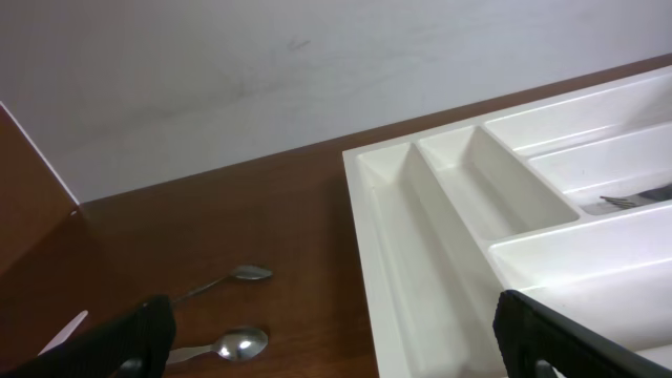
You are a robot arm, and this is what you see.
(1) Imagine wiping the image blank with a sideways stroke beginning at the left border. Does the white container at (x=484, y=216) vanish ahead of the centre point?
Solution: no
(2) Seen from the camera, would moving leftward make the gripper's sideways miss of the spoon at (x=242, y=344) worse?
Solution: no
